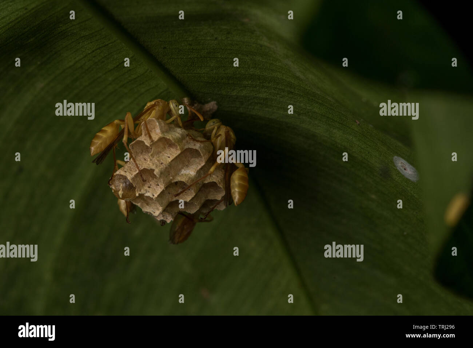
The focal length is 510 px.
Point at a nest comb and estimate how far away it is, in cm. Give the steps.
Position in the image: (170, 173)
Edges: (118, 169), (223, 180)
Span in pixels = √((223 - 118)² + (180 - 169)²) = 106 px
True span ≈ 1.7 cm
Distance from the camera = focal length × true span / span in pixels = 510 × 1.7 / 106 = 8.2 cm
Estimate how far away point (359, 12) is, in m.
0.080
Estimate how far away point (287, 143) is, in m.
0.088
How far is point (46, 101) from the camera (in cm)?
9.3
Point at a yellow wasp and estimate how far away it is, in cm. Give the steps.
Position in the image: (129, 128)
Edges: (90, 152), (187, 104)
Span in pixels = √((187 - 90)² + (152 - 104)²) = 108 px
True span ≈ 1.7 cm
Distance from the camera = focal length × true span / span in pixels = 510 × 1.7 / 108 = 8.0 cm
